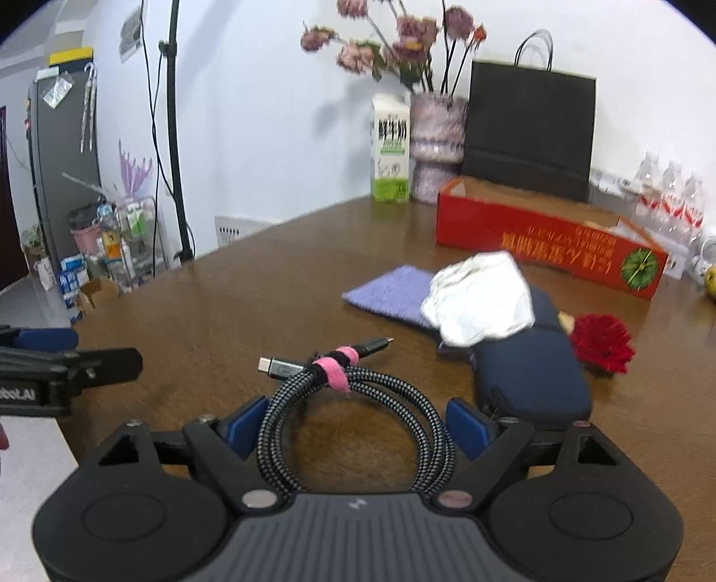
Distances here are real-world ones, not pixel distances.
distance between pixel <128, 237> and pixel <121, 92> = 100.9 centimetres
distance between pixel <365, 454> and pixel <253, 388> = 8.4 centimetres
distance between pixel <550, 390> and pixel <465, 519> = 13.9 centimetres
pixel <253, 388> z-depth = 20.0 centimetres
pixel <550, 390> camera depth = 15.8 centimetres
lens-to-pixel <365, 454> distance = 16.1 centimetres
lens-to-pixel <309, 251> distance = 40.3 centimetres
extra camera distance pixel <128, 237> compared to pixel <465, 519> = 125.8 centimetres
